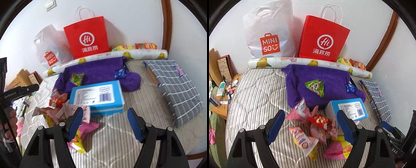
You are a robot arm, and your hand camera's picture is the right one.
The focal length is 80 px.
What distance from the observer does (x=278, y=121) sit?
3.42 inches

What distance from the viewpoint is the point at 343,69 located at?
16.97 inches

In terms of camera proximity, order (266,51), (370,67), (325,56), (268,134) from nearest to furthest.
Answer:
(268,134)
(266,51)
(325,56)
(370,67)

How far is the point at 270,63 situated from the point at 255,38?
152mm

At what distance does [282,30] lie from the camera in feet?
0.784

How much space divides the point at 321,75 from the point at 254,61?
342mm

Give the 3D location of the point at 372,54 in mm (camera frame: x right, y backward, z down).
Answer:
(599, -544, -342)

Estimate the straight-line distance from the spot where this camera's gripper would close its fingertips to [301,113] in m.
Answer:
0.071

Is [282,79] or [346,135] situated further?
[282,79]

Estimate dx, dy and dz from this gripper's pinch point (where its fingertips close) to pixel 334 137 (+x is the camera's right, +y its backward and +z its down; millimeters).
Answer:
(60, -36, 85)

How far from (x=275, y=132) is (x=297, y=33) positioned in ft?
1.567

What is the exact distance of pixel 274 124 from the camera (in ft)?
0.249

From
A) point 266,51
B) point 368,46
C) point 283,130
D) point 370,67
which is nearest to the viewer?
point 283,130

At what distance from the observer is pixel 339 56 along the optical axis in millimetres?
541

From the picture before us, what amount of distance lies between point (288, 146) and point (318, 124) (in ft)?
0.364

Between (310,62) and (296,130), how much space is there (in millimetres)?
299

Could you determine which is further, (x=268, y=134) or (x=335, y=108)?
(x=335, y=108)

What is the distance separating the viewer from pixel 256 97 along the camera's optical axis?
9.50 inches

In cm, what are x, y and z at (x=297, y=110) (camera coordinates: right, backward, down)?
(-3.5, -20.2, 5.3)

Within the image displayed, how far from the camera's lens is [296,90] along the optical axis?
0.298 meters

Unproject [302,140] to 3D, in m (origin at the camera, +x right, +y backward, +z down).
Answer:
(-0.017, -0.130, 0.098)

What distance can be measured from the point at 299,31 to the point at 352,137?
497 mm

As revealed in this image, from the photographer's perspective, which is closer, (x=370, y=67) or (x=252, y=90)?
(x=252, y=90)

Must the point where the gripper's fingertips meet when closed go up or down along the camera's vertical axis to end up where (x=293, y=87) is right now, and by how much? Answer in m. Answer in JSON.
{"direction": "up", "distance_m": 0.044}

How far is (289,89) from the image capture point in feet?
0.830

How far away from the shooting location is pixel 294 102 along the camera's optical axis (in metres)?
0.226

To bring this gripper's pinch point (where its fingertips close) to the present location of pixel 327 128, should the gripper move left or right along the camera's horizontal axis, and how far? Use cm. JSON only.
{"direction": "right", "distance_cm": 4.2}
